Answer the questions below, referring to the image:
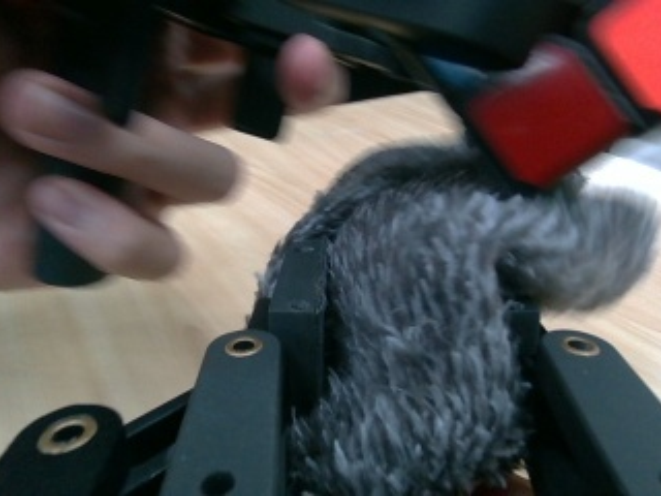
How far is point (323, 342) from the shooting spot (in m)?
0.07

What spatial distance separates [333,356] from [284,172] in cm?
33.2

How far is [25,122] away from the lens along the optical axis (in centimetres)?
10.0

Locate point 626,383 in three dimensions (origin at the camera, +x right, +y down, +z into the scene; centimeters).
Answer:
(4.1, 1.9, 6.0)

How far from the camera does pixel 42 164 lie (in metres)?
0.13

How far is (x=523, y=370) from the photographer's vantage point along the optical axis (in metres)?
0.07

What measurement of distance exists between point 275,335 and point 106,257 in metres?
0.07

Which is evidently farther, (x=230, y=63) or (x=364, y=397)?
(x=230, y=63)

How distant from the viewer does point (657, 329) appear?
24.9 centimetres

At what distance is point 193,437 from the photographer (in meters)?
0.05

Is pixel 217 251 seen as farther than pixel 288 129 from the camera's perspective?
No

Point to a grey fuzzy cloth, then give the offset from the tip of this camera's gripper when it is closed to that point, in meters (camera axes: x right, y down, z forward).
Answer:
(428, 342), offset (0.002, 0.008, -0.043)

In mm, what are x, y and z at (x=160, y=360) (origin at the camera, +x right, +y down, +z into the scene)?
(-82, 54, 218)

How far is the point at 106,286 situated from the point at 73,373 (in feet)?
0.21

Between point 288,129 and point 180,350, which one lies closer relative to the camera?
point 180,350

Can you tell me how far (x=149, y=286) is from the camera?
0.863ft

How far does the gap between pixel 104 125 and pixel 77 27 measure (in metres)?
0.03

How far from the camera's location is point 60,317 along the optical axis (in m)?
0.24
